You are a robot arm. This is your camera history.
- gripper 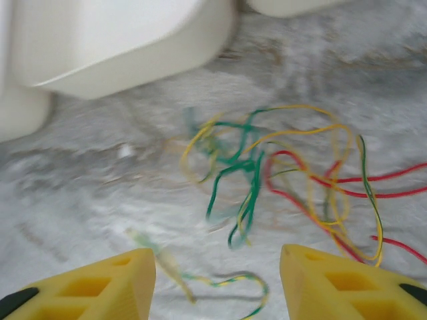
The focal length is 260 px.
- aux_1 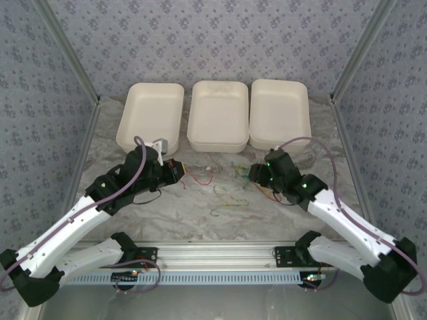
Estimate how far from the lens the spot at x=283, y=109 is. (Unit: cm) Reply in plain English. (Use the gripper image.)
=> I'd say 23.9 centimeters.
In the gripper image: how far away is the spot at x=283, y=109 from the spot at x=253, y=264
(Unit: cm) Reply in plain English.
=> Somewhere around 14.3 centimeters.
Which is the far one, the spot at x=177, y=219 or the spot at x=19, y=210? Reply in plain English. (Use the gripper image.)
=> That's the spot at x=19, y=210.
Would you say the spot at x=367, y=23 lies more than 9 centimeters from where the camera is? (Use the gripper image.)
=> yes
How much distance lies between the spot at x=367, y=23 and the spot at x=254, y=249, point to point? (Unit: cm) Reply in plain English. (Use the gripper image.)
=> Close to 21.7 centimeters.
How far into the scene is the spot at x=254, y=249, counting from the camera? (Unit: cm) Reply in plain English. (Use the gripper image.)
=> I'd say 23.3 centimeters.
